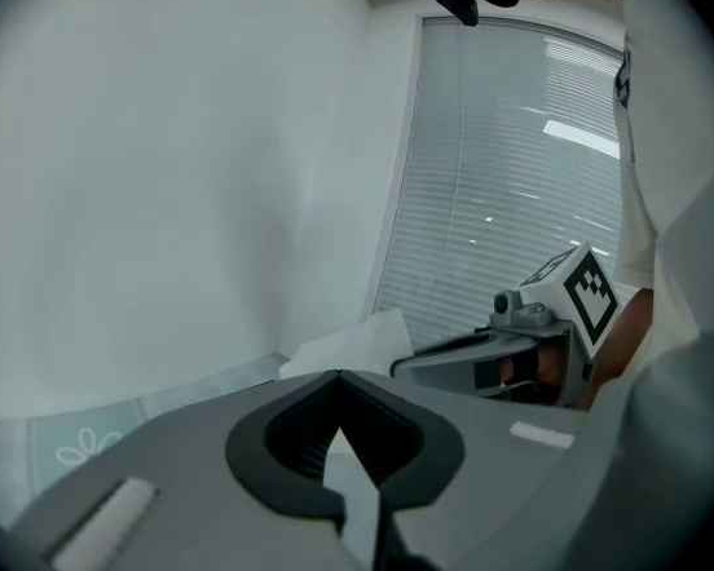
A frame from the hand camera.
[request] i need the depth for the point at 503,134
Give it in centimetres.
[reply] 42.5
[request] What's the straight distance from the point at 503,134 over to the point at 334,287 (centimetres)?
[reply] 72.2
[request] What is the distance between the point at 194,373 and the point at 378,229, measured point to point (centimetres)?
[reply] 66.3
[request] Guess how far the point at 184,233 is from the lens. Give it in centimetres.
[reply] 31.7
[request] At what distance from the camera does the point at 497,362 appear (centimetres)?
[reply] 11.2
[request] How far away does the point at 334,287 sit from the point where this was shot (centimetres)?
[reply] 61.5
